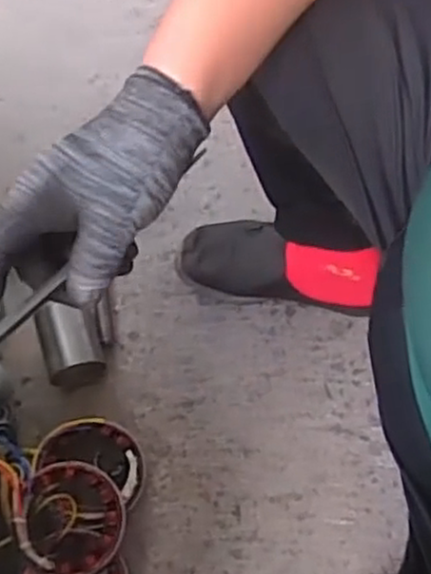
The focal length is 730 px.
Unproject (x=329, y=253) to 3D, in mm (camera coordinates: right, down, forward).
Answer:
(126, -37, 805)

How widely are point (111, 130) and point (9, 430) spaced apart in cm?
54.0

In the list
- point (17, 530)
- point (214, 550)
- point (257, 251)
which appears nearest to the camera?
point (17, 530)

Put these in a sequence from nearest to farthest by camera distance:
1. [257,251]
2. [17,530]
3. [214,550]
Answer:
1. [17,530]
2. [214,550]
3. [257,251]

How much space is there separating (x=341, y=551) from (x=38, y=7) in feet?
2.965

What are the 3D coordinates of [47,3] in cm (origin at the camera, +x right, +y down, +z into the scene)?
(-26.3, -44.2, 114.0)

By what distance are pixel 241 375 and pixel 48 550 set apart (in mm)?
297

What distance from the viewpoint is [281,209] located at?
76.3cm

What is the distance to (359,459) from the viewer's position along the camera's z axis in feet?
2.763

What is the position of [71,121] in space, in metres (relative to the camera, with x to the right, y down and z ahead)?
(-0.205, -0.235, 1.037)

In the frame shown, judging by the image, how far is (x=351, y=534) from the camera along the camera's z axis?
810 millimetres

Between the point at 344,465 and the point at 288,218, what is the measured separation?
0.976 feet

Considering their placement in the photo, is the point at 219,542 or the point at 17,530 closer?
the point at 17,530

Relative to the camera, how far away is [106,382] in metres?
0.884

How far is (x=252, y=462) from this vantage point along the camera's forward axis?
84.2cm

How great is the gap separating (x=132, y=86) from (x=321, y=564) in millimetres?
587

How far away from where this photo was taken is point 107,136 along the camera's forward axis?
41.3 cm

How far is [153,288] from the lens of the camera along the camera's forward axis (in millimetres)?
933

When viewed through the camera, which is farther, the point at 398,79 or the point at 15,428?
the point at 15,428

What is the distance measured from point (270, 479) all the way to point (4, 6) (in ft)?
2.701

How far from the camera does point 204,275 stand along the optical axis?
35.67 inches

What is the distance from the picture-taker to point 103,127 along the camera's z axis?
0.418 meters
